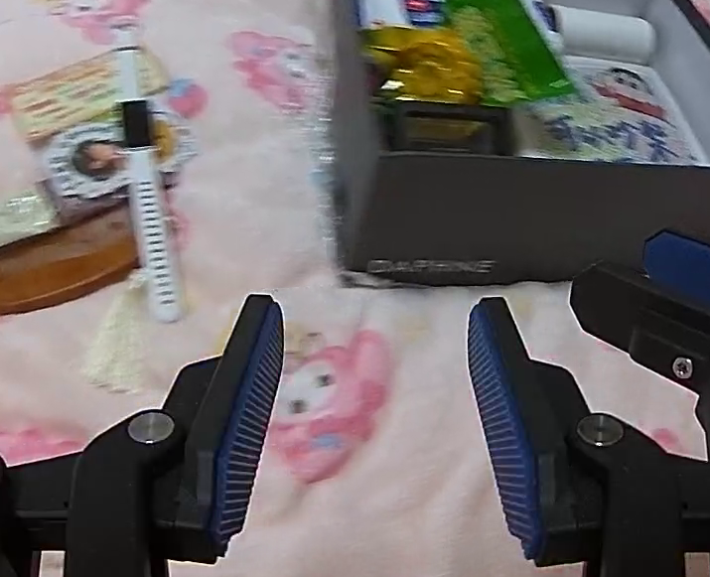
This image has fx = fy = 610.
Is the point at (461, 1) at a shallower depth than the point at (604, 329)? Reply YES or NO. Answer: NO
Estimate depth: the point at (317, 93). [centimetres] Number only. Answer: 40.5
I need the actual distance from the point at (461, 1) to the point at (301, 175), not the on-screen one. [centimetres] Number only. Answer: 15.5
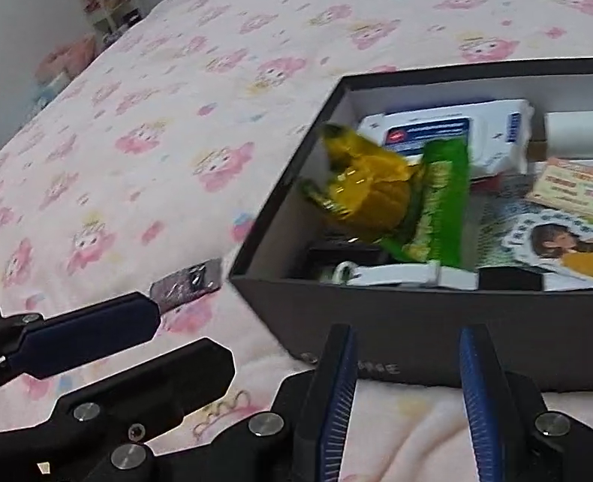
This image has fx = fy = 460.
Is the point at (584, 278) at a shallower depth than the point at (422, 36)? Reply YES or NO. Answer: YES
Estimate depth: the point at (169, 110). [centimetres] Number only. Answer: 73.0
I need the actual distance from the point at (47, 55) to the point at (164, 60), not the on-screen one. [centimetres] Number only. Answer: 180.1
